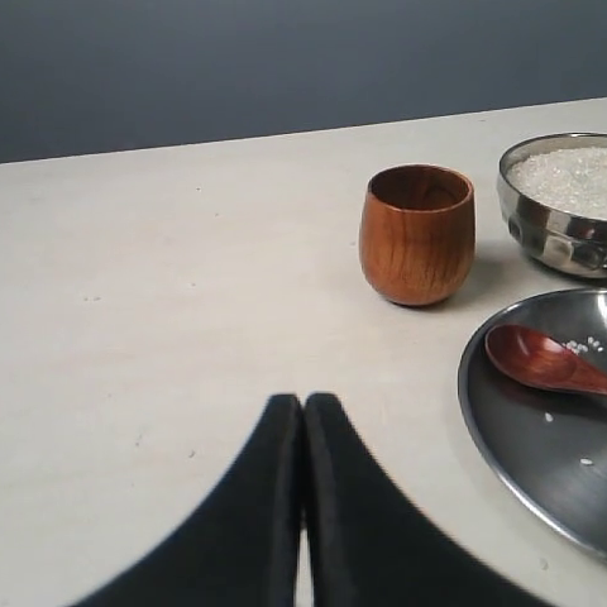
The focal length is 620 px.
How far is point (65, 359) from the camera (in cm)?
39.2
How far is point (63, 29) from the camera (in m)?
0.882
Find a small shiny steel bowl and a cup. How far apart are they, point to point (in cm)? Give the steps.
Small shiny steel bowl: pixel (584, 247), depth ≈ 38.6 cm
Cup: pixel (416, 230), depth ≈ 37.0 cm
Difference in the image plane ≈ 10.6 cm
Depth difference = 38.6 - 37.0 = 1.6 cm
Straight-line distance = sqrt(difference in the image plane^2 + depth difference^2) = sqrt(10.6^2 + 1.6^2) = 10.7 cm
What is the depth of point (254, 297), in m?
0.436
